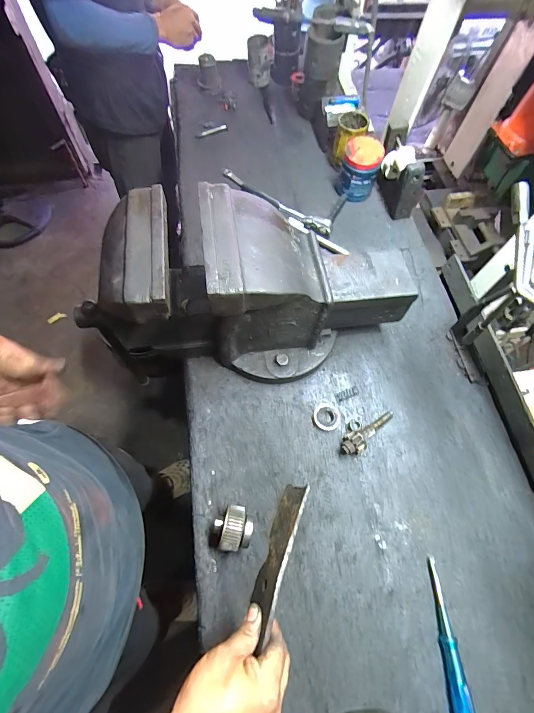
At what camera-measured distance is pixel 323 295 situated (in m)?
0.53

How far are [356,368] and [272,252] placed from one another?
12.48 inches

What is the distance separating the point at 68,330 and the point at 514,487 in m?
1.68

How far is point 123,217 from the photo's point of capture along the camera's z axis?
47.9cm

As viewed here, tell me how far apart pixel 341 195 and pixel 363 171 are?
0.248 ft

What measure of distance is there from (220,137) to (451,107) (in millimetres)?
1699

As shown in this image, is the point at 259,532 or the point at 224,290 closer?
the point at 224,290

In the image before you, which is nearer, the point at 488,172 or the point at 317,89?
the point at 317,89

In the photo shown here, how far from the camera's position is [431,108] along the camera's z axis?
2.02 meters

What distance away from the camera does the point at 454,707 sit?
0.46 metres

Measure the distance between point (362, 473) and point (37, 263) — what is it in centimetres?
192.8

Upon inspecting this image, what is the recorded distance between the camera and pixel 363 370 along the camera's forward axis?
0.68m

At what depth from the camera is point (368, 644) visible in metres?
0.49

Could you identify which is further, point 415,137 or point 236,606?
point 415,137

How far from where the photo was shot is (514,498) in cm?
59.2

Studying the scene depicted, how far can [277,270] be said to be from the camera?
18.40 inches

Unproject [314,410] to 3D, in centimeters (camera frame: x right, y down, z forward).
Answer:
(8.9, 10.1, 64.3)

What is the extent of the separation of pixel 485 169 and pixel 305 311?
2332 mm

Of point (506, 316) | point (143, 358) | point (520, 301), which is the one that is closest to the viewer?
point (520, 301)

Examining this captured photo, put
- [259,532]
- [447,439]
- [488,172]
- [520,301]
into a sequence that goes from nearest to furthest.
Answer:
[520,301], [259,532], [447,439], [488,172]

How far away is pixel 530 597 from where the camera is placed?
0.53m

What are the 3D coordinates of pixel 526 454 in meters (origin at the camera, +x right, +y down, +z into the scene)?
(0.466, 0.175, 0.613)

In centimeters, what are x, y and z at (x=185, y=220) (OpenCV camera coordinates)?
(-19.5, -32.8, 82.1)
